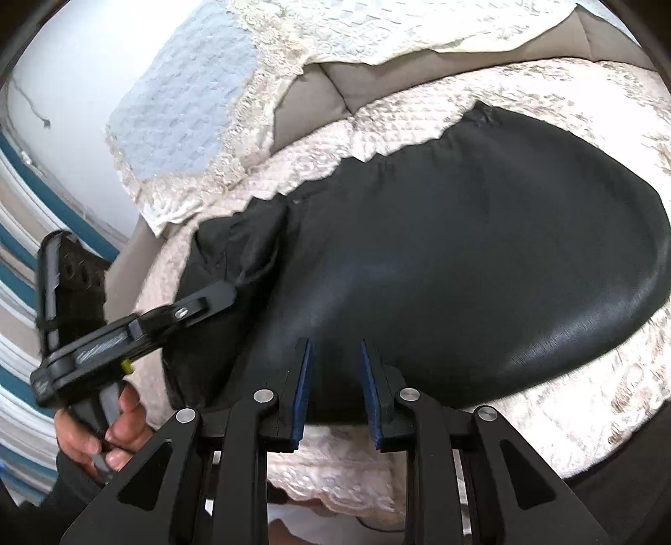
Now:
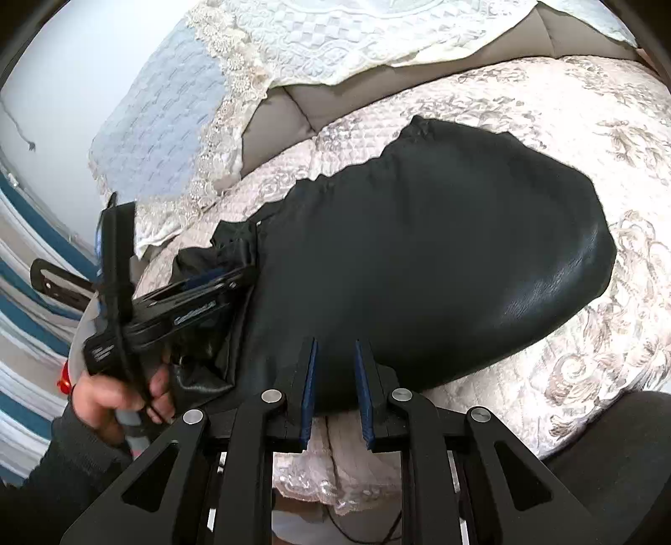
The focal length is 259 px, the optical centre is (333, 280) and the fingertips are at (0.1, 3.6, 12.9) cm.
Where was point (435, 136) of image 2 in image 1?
[501, 124]
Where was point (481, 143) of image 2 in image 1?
[551, 137]
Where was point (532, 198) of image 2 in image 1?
[608, 202]
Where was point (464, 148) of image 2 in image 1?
[533, 140]
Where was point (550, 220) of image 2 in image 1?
[626, 228]
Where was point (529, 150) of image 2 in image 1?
[598, 151]
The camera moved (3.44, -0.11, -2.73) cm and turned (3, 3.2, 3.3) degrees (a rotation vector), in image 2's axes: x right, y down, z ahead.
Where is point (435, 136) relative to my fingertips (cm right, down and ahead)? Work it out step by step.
Same point in image 1: (501, 124)
Lens distortion: too large to triangulate
Depth ≈ 20.1 cm
Right of the camera ≈ 9.6 cm
Down from the camera ≈ -13.4 cm
Offset = (right, down, depth) - fingertips = (9.6, -13.4, 20.1) - (0.1, 3.6, 12.9) = (9.5, -17.0, 7.2) cm
Between the fingers? no
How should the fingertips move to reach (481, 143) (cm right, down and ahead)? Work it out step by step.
Same point in image 1: (551, 137)
Lens distortion: too large to triangulate
Depth ≈ 15.9 cm
Right of the camera ≈ 11.8 cm
Down from the camera ≈ -10.9 cm
Offset = (right, down, depth) - fingertips = (11.8, -10.9, 15.9) - (0.1, 3.6, 12.9) = (11.7, -14.5, 3.0) cm
Between the fingers? no
